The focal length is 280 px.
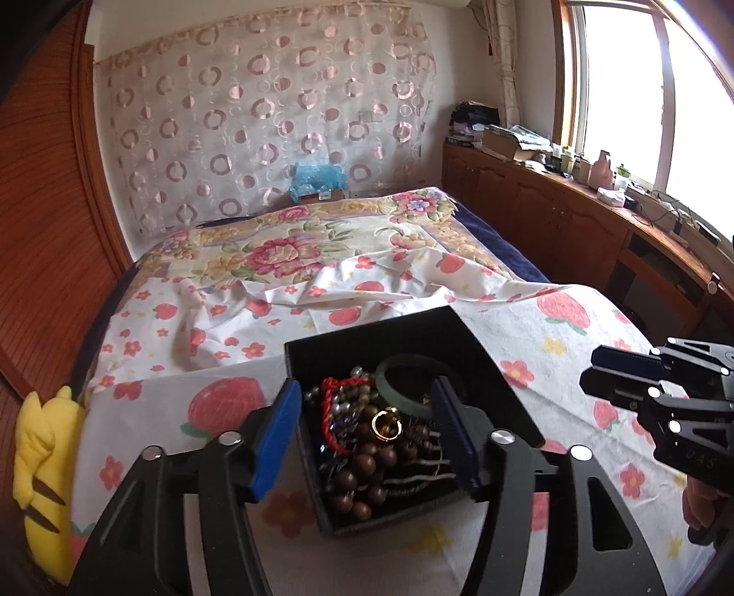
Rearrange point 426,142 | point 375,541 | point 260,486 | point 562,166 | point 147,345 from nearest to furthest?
point 260,486 < point 375,541 < point 147,345 < point 562,166 < point 426,142

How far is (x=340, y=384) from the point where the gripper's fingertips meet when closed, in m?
0.063

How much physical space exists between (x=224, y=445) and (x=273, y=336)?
57.6 cm

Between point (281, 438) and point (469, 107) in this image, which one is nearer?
point (281, 438)

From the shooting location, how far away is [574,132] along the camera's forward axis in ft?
3.847

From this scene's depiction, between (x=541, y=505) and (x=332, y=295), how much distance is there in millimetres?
655

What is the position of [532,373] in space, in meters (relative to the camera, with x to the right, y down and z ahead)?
(0.153, 0.056, 0.223)

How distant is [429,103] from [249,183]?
1.377m

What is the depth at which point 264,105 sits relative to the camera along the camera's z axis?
4.352ft

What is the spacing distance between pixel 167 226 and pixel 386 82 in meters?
1.795

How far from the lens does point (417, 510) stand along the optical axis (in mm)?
106

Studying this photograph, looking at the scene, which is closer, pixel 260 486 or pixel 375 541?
pixel 260 486

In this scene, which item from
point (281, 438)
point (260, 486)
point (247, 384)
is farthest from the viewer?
point (247, 384)

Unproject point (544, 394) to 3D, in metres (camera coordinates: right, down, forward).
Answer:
(0.156, 0.072, 0.205)

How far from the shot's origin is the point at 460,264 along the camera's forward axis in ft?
2.371

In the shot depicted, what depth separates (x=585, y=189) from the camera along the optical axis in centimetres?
100.6

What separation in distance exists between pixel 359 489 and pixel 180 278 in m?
0.934

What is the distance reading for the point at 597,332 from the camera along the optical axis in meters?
0.255

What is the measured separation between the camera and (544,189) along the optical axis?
113.9 cm

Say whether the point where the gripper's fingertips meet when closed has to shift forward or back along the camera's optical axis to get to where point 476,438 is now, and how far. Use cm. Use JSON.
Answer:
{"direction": "back", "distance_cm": 5.6}

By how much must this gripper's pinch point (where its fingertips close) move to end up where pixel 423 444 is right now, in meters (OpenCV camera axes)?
(0.034, 0.044, 0.023)

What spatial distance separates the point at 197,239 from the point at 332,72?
4.426 ft

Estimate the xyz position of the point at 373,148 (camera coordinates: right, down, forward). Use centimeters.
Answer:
(4.8, -112.4, 171.5)

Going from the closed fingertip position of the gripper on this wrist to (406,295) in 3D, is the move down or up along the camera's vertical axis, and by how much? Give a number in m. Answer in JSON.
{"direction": "up", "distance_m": 0.074}

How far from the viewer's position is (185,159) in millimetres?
1351

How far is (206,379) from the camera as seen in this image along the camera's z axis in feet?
0.740

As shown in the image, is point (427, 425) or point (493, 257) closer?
point (427, 425)
